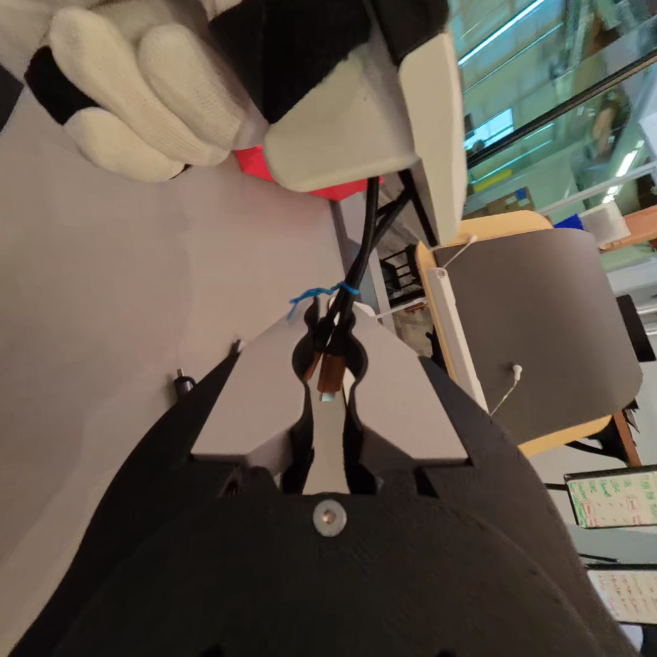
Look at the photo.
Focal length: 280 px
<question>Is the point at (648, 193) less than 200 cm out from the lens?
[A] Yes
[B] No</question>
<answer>B</answer>
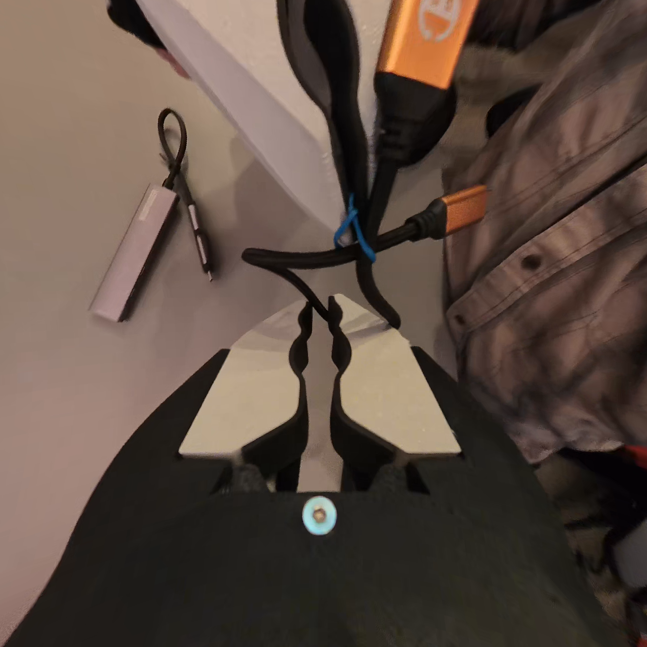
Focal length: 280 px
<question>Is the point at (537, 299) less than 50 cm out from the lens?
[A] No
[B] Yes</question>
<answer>B</answer>
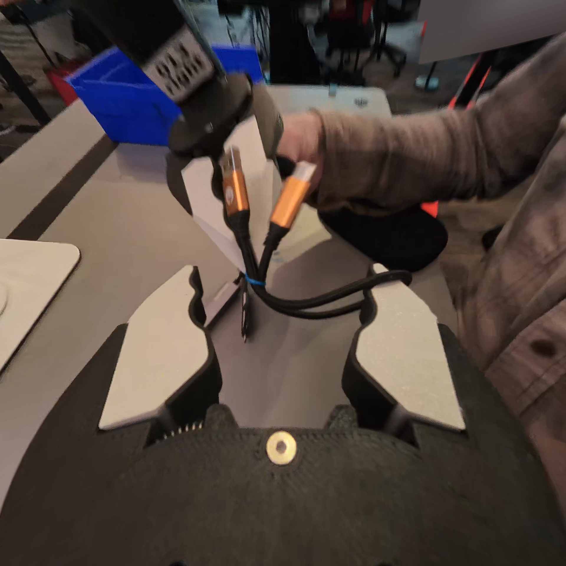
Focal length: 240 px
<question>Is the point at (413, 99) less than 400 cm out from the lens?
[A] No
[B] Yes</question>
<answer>B</answer>
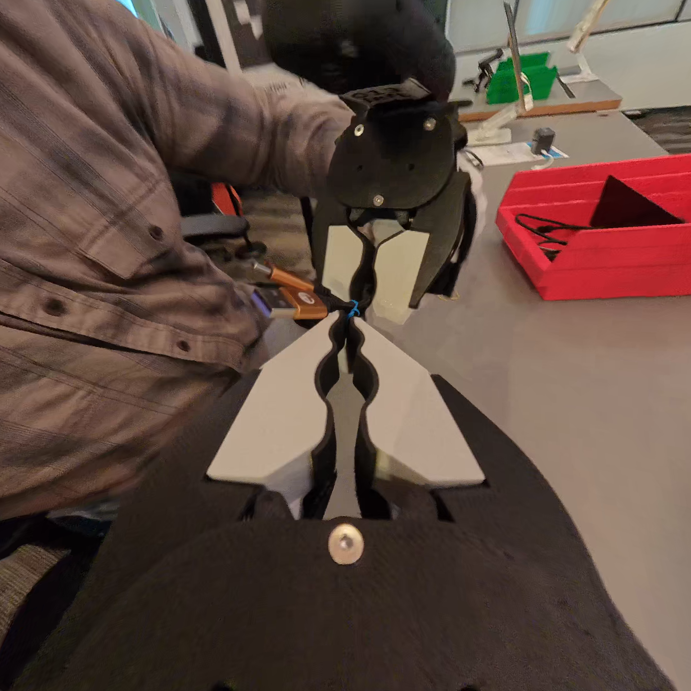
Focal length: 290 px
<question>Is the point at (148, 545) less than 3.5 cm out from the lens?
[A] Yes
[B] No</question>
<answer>B</answer>
